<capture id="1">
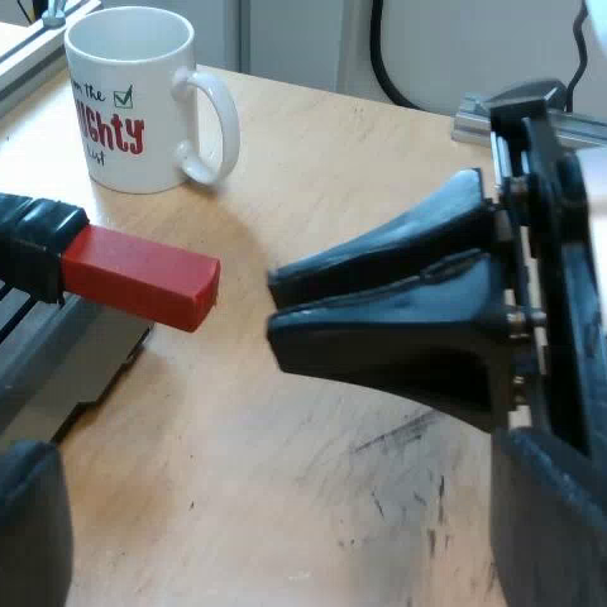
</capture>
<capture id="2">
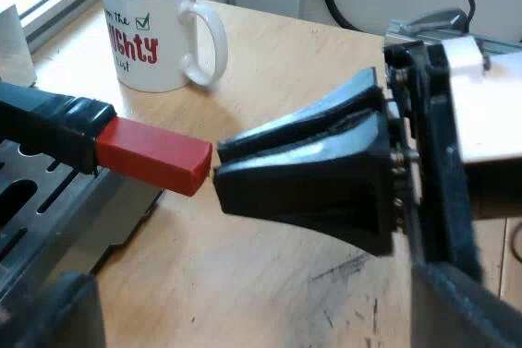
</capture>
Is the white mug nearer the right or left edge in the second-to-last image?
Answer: left
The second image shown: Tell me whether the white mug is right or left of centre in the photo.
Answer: left
